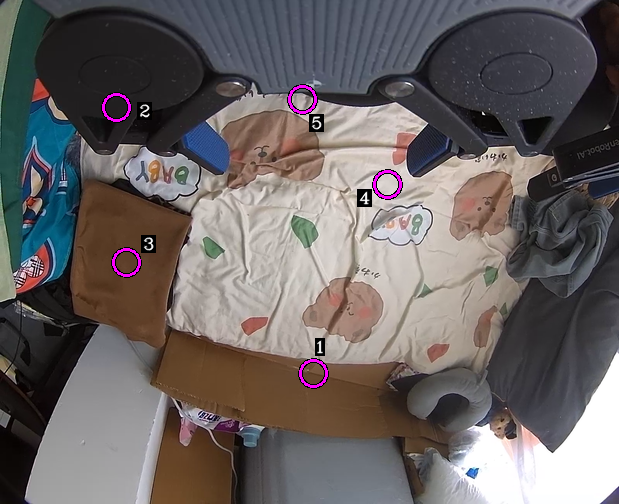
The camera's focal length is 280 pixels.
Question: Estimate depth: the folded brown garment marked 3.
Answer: ~19.8 inches.

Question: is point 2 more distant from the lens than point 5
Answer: No.

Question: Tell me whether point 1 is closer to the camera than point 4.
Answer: No.

